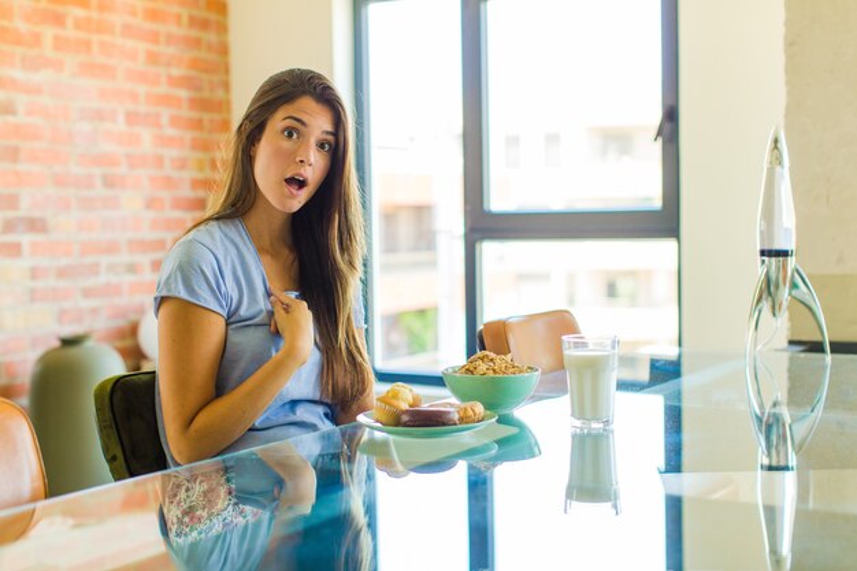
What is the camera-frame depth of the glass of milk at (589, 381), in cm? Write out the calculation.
Opposite edges: (589, 335), (589, 428)
Real size parallel to the image plane ≈ 12.8 cm
Size in pixels = 428 − 335 = 93 px
Focal length ≈ 1070 px
Distance = focal length × real size / size in pixels = 1070 × 12.8 / 93 = 147.3 cm
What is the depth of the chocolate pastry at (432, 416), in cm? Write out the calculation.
Opposite edges: (399, 416), (458, 416)
Real size parallel to the image plane ≈ 7.8 cm
Size in pixels = 458 − 399 = 59 px
Distance = focal length × real size / size in pixels = 1070 × 7.8 / 59 = 141.5 cm
